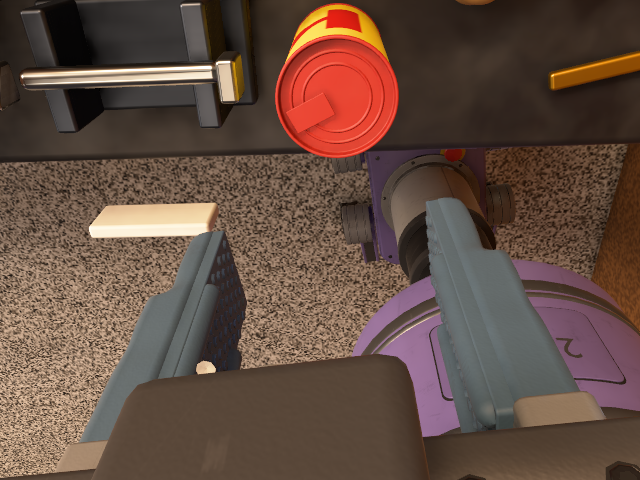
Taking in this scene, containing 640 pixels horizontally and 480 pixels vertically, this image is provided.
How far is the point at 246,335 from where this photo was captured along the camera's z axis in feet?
5.870

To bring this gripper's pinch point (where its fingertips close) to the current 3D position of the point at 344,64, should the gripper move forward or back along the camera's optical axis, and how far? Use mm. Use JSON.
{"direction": "forward", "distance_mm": 120}

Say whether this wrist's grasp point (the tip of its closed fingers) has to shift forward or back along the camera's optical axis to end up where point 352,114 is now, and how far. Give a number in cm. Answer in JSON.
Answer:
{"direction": "forward", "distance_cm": 13.5}

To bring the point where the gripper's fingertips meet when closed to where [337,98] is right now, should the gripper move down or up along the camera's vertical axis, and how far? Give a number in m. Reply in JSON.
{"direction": "up", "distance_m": 0.083}

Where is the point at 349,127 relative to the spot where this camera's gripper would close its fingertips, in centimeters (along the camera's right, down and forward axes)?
(1.4, -6.8, 13.9)

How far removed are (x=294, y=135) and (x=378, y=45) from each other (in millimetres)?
69

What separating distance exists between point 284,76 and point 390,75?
2.25 inches

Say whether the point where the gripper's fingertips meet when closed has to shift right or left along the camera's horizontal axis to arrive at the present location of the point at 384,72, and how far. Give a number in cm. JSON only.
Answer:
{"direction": "right", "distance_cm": 3.1}

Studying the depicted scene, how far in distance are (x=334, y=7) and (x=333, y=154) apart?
0.407ft

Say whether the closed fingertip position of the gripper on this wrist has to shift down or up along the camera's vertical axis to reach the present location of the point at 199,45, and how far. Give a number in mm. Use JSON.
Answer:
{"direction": "up", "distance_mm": 126}

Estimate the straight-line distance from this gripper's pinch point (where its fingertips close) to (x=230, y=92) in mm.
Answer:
183

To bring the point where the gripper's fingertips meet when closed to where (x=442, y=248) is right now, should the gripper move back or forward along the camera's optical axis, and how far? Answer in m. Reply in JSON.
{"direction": "back", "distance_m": 0.032}

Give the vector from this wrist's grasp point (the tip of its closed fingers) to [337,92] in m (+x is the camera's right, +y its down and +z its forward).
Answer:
(0.006, -0.085, 0.129)

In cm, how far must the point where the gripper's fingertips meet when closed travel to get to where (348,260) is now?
146.2

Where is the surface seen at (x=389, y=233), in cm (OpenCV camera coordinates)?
(14.6, -1.4, 109.9)

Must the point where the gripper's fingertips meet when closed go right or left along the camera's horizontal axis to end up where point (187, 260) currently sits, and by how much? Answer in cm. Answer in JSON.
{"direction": "left", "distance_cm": 3.9}

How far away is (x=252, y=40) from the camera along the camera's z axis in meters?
0.384

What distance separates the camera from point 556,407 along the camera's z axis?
81mm

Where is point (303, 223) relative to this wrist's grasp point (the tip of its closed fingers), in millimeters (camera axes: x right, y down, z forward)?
(-52, -53, 1394)

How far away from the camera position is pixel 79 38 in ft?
1.194
